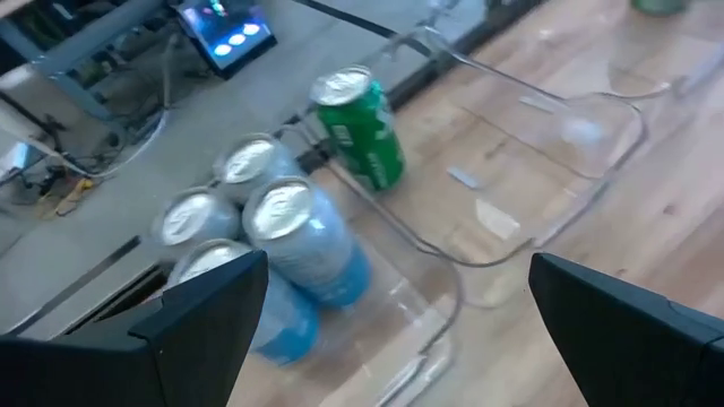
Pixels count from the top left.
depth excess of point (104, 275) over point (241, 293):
171 centimeters
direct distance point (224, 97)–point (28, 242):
144 centimeters
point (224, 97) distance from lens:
240 centimeters
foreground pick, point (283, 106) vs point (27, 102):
point (283, 106)
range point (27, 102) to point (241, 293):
380 centimeters
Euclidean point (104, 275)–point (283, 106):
127 centimeters
